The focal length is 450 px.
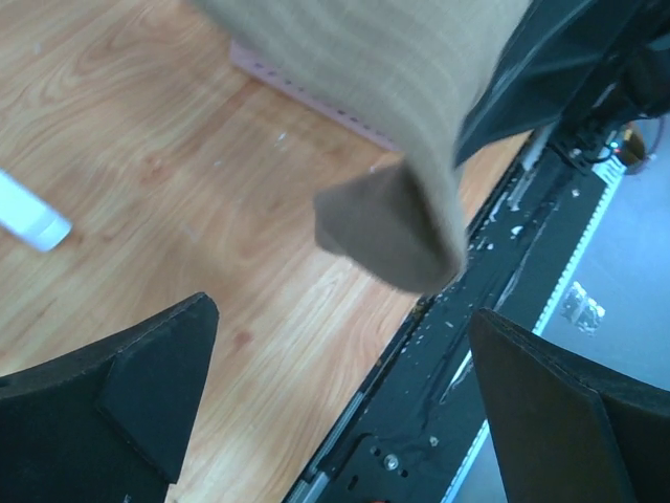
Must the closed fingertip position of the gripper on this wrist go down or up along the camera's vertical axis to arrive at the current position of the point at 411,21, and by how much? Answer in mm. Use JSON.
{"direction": "up", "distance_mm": 69}

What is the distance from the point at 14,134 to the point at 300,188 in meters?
0.242

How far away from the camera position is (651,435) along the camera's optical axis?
60 millimetres

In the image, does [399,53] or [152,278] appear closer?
[399,53]

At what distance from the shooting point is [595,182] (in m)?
0.577

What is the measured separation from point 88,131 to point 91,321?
0.528 feet

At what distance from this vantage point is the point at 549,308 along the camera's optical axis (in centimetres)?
51.6

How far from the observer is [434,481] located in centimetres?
43.0

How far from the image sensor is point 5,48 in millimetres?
377

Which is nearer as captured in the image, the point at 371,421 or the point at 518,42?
the point at 518,42

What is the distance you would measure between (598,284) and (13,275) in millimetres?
607

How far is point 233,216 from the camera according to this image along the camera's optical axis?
1.366ft

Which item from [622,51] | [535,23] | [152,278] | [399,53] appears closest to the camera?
[399,53]

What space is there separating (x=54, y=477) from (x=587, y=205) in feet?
2.042

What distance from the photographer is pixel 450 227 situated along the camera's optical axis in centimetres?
11.4

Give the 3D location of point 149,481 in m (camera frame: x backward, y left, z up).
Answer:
(-0.102, 0.042, -0.052)

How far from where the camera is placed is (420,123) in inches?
3.87

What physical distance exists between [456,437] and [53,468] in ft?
1.440

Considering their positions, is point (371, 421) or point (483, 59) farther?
point (371, 421)

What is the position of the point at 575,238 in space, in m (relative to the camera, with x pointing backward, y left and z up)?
(-0.549, -0.295, 0.016)

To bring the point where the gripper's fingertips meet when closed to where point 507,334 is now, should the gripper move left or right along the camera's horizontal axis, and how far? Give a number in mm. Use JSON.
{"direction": "right", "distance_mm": 43}

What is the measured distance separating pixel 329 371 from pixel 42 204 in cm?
27.4

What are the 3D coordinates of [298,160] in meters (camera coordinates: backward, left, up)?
(-0.448, 0.035, 0.089)

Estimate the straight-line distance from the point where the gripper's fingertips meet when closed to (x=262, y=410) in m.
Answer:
0.280

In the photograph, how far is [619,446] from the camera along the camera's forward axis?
0.220 ft

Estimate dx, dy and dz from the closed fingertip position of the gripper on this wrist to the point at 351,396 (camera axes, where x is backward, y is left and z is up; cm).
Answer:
(-27.5, -1.4, -11.7)

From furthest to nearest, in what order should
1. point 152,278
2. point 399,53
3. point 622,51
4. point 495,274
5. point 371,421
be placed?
point 495,274 → point 371,421 → point 152,278 → point 622,51 → point 399,53
